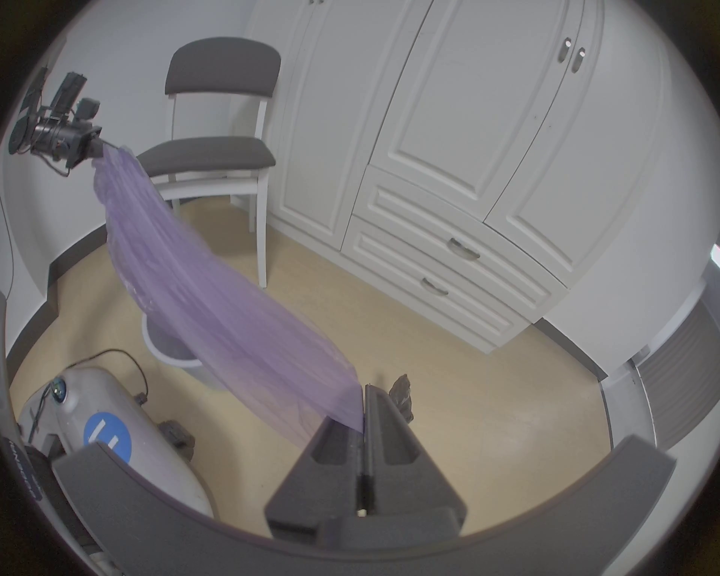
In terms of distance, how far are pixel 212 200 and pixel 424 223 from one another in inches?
47.84

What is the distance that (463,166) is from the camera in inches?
17.59

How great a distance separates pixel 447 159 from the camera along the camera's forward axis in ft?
1.499

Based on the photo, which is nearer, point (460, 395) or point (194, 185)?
point (194, 185)

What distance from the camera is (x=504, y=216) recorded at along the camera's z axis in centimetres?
46.4

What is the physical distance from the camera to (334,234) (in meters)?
0.774

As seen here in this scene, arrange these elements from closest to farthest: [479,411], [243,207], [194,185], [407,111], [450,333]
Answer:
[194,185], [407,111], [479,411], [450,333], [243,207]

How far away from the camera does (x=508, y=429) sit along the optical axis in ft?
1.729

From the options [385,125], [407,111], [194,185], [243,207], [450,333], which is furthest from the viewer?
[243,207]

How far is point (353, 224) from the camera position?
0.709 m

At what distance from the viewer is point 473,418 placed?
1.761 ft

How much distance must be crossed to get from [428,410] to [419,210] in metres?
0.623

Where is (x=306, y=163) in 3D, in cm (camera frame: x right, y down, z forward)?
(-20.1, -47.1, 64.3)

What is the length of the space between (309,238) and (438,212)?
562 millimetres

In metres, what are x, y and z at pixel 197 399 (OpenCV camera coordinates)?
(-0.407, 0.277, 0.355)

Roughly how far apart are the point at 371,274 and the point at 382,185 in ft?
1.180

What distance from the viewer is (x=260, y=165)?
360 millimetres

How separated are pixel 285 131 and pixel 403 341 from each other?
3.018 feet

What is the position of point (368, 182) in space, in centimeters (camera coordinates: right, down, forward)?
(2.8, -34.8, 59.2)

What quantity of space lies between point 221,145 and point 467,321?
101.5cm

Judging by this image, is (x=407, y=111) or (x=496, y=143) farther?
(x=407, y=111)

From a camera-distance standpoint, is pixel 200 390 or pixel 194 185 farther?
pixel 200 390

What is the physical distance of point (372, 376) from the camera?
56.2 centimetres
